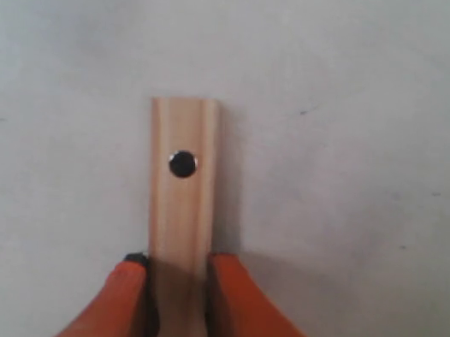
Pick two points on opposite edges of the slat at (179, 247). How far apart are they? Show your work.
True size ≈ 1.6 cm
Edge pixels: (149, 246), (209, 248)
Size in pixels = sqrt((209 - 149)^2 + (248 - 246)^2) = 60 px
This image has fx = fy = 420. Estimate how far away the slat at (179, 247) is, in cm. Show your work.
Depth = focal length * true size / size in pixels = 420 * 1.6 / 60 = 11.2 cm
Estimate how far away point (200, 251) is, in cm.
11.1
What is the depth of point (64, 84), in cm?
11.5
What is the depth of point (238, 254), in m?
0.129
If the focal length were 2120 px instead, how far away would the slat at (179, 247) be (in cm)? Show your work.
Depth = focal length * true size / size in pixels = 2120 * 1.6 / 60 = 56.5 cm
